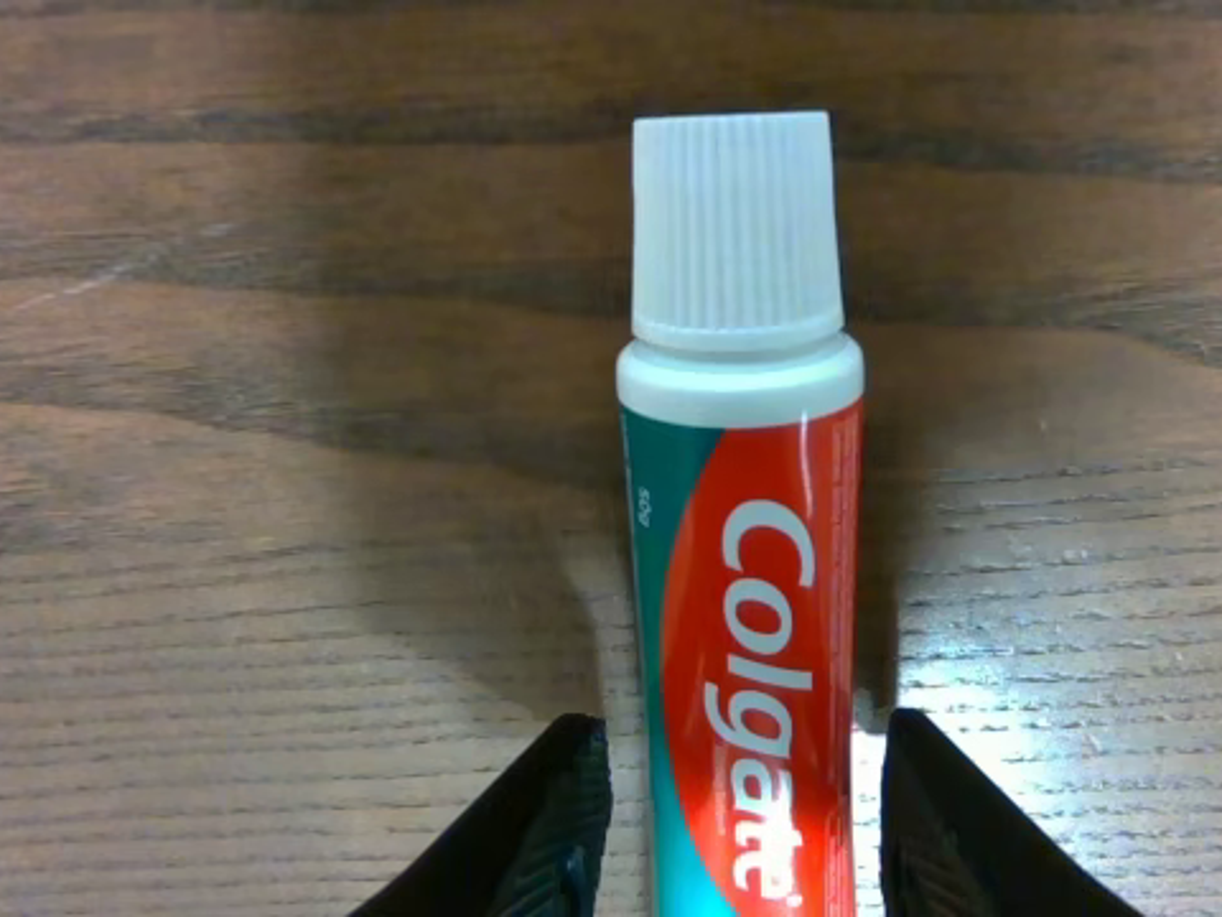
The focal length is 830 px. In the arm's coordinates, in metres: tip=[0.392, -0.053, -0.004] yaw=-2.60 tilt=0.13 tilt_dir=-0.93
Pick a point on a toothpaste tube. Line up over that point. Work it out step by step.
Toothpaste tube: at (744, 587)
Where the gripper would land: (713, 752)
Error right in the picture ~ 0.003 m
Error up in the picture ~ 0.026 m
Picture right, in the arm's axes = (cos(yaw), sin(yaw)) = (cos(-2.60), sin(-2.60)) = (-0.857, -0.516)
Picture up, in the arm's axes = (-sin(yaw), cos(yaw)) = (0.516, -0.857)
Move = error right * picture right + error up * picture up = 0.003 * (-0.857, -0.516) + 0.026 * (0.516, -0.857) = (0.011, -0.024) m
Goal = tip + move = (0.392, -0.053) + (0.011, -0.024) = (0.403, -0.077) m
Distance to move = sqrt(0.011**2 + (-0.024)**2) = 0.026 m
Lined up before moving (within 0.02 m)? 0.026 >= 0.02, so no
